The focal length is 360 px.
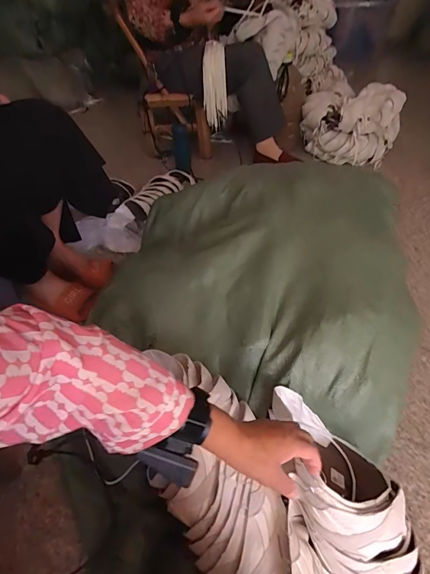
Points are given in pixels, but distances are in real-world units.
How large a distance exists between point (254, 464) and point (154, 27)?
4.131 feet

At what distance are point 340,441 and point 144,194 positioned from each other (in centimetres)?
89.7

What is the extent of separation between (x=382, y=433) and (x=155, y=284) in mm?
535

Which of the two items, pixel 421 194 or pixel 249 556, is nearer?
pixel 249 556

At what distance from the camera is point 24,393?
0.857ft

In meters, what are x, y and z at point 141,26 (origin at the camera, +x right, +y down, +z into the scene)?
(-0.228, -0.809, 1.108)

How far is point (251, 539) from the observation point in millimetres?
502

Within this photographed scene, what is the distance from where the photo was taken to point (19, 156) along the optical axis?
79.6cm

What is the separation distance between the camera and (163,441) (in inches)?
14.71

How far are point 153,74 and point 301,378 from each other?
1.17 metres

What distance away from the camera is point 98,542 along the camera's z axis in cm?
61.3

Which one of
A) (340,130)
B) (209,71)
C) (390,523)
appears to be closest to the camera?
(390,523)

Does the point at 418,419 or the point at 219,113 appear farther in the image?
the point at 219,113

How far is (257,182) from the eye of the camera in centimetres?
86.9

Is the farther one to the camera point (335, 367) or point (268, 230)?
point (268, 230)

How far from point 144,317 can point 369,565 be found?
53.6cm

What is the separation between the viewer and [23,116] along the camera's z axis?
0.73 m

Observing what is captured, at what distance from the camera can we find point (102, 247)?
1177mm

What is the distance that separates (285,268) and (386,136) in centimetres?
116.6

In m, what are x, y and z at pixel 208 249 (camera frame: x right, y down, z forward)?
(-0.014, -0.081, 0.763)

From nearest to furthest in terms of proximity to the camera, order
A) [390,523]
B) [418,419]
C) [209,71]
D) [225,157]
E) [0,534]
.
1. [390,523]
2. [0,534]
3. [418,419]
4. [209,71]
5. [225,157]

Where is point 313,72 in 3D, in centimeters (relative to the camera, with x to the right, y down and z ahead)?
(47.5, -103.8, 172.7)

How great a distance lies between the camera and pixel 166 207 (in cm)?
98.4
